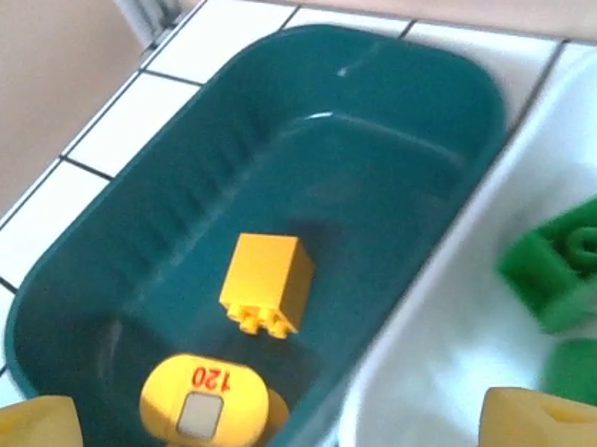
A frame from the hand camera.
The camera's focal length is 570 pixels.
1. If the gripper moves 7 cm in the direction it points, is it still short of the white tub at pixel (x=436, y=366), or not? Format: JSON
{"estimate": true}
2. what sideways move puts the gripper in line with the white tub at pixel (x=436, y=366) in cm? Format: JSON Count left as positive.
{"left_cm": -7.1}
